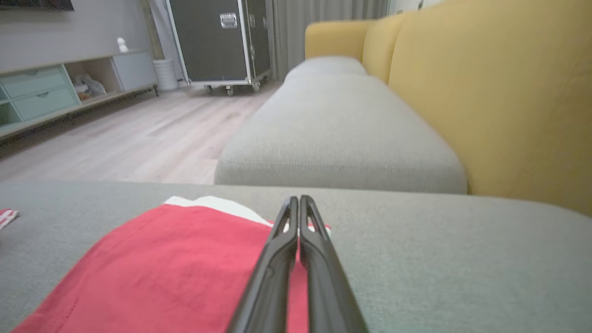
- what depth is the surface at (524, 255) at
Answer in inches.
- I'd estimate 8.6 inches.
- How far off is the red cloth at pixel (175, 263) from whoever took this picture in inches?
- Somewhere near 5.7 inches.
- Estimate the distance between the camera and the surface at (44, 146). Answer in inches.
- 59.2 inches or so.
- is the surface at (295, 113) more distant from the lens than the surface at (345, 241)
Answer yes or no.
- Yes
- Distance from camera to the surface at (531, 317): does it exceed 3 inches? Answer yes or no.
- Yes
